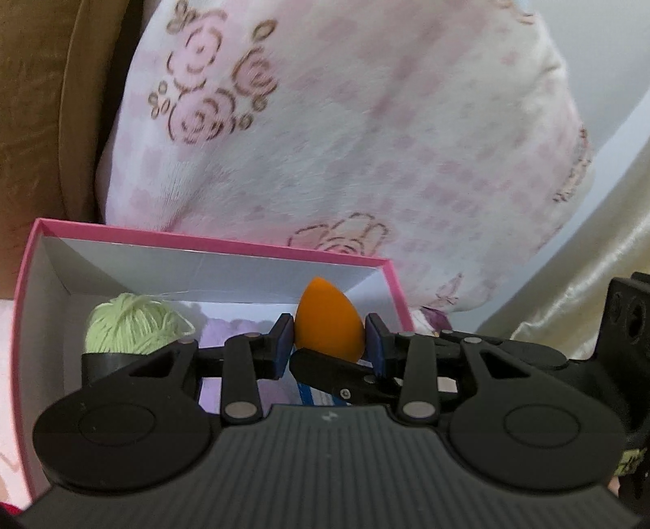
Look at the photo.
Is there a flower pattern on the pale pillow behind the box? Yes, it has pink roses with brownish outlines on it.
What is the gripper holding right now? It is holding a smooth orange object with a rounded, pointed top, like an egg or teardrop.
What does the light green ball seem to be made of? It seems to be made of wound yarn.
12 centimetres — is the spot at pixel column 401, row 302 closer than that to the camera? (yes/no) No.
